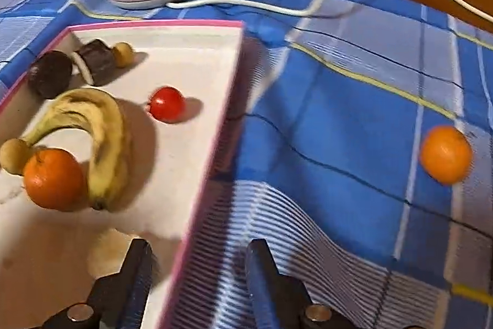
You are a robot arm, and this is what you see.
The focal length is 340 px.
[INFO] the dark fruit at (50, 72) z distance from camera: 27 cm
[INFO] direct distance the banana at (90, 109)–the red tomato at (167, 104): 5 cm
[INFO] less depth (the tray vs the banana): the tray
